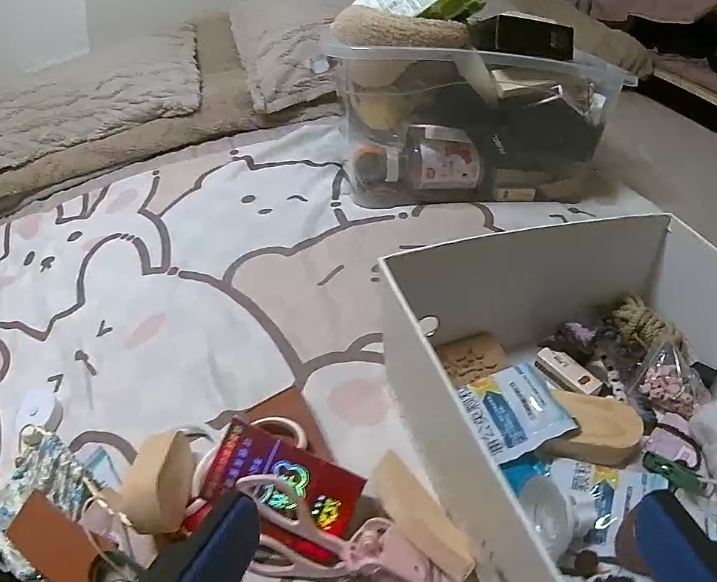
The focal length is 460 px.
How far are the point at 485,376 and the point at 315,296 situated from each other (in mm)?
186

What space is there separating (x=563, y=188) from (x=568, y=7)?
3.194 feet

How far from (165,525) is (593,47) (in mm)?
1269

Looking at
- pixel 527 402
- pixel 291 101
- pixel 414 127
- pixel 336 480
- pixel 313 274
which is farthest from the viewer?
pixel 291 101

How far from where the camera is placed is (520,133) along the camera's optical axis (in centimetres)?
51.8

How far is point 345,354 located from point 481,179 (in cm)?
30.9

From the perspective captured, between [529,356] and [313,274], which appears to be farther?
[313,274]

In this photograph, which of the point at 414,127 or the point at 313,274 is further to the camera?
the point at 414,127

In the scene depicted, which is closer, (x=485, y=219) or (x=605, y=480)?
(x=605, y=480)

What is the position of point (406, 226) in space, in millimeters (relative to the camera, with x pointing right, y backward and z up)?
(55, -530, 76)

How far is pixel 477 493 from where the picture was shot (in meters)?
0.186

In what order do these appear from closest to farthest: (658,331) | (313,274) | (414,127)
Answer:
(658,331) < (313,274) < (414,127)

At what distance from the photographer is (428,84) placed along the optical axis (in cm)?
47.8

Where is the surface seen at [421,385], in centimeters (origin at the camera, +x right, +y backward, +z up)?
(3.4, -24.4, -5.1)

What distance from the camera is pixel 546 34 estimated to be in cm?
44.1

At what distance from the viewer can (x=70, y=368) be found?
0.379 meters

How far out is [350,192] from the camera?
0.589 meters

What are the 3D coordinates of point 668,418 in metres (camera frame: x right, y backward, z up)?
(0.238, -0.283, -0.093)

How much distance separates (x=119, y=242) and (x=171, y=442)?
1.174 ft

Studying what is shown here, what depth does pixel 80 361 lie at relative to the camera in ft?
1.262

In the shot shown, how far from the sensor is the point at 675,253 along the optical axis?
1.071 ft

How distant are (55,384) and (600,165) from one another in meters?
0.794

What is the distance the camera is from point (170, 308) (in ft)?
1.409
